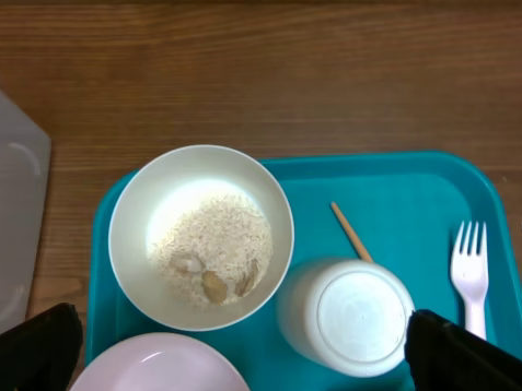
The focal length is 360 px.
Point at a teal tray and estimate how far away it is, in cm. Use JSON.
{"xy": [405, 194], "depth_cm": 27.6}
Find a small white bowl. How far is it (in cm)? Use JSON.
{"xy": [345, 300], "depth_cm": 17.8}
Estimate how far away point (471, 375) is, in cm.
7.0
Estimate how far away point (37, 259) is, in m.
0.277
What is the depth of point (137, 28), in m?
0.327
